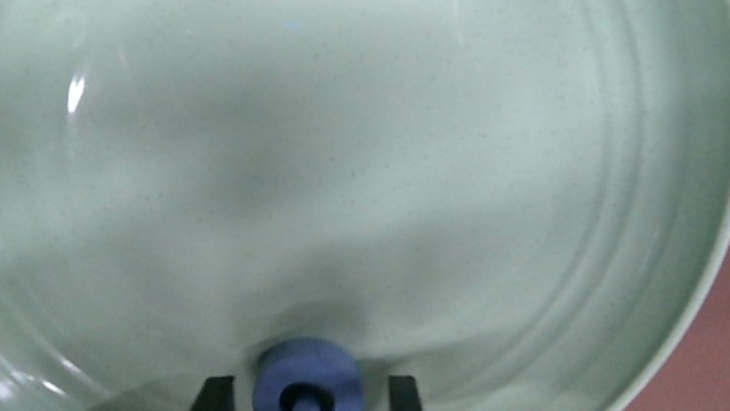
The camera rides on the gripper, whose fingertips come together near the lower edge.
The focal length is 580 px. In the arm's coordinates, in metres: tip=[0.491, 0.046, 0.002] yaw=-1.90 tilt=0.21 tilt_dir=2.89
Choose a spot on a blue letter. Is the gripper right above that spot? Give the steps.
Blue letter: pixel (304, 395)
Where the gripper would land: (309, 405)
Error right in the image ~ -0.001 m
Error up in the image ~ 0.006 m
Image right, in the arm's axes = (cos(yaw), sin(yaw)) = (cos(-1.90), sin(-1.90)) = (-0.323, -0.946)
Image up, in the arm's axes = (-sin(yaw), cos(yaw)) = (0.946, -0.323)
Move = error right * image right + error up * image up = -0.001 * (-0.323, -0.946) + 0.006 * (0.946, -0.323) = (0.006, -0.001) m
New position = tip + move = (0.491, 0.046) + (0.006, -0.001) = (0.497, 0.045) m
Distance to move = sqrt(0.006**2 + (-0.001)**2) = 0.006 m
Lined up (within 0.02 m)? 0.006 < 0.02, so yes
